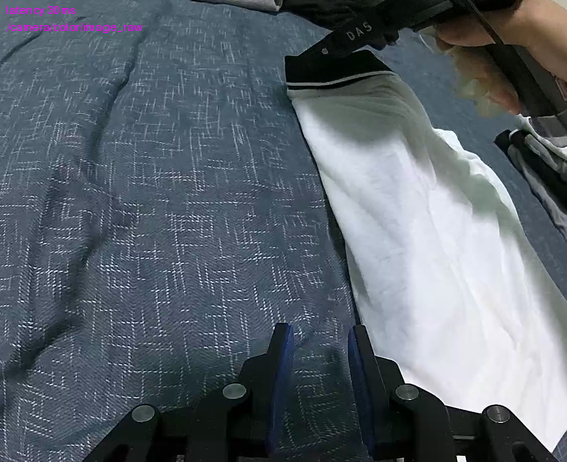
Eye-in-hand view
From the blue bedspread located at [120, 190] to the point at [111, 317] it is 7 centimetres.
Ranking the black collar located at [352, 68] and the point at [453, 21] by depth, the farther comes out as the black collar located at [352, 68].
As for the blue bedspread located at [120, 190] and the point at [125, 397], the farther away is the blue bedspread located at [120, 190].
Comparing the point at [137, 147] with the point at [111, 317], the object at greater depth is the point at [137, 147].
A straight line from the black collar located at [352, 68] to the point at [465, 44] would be 11 centimetres long.
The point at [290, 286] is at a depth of 16 centimetres.
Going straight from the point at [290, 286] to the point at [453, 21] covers 18 centimetres.
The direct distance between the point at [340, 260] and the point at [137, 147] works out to 15 centimetres.
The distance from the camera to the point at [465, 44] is 13 centimetres.
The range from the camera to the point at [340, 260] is 19 centimetres.
